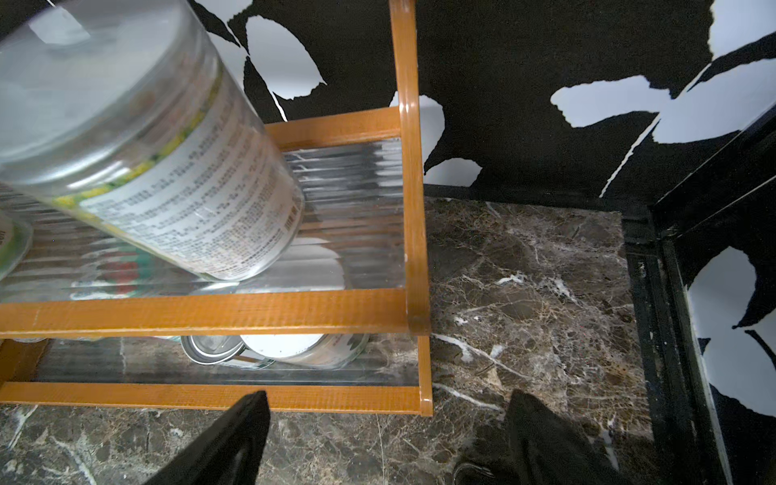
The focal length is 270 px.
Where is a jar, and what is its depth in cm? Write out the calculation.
Position in the image: (136, 140)
Edges: (104, 230), (201, 25)
Size in pixels = sqrt((201 - 104)^2 + (230 - 25)^2) = 227 px
Real size: about 7.5 cm
Distance from the camera = focal length * real size / size in pixels = 270 * 7.5 / 227 = 8.9 cm
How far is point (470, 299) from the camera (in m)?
0.288
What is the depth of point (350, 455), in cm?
24.8
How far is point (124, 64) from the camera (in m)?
0.081
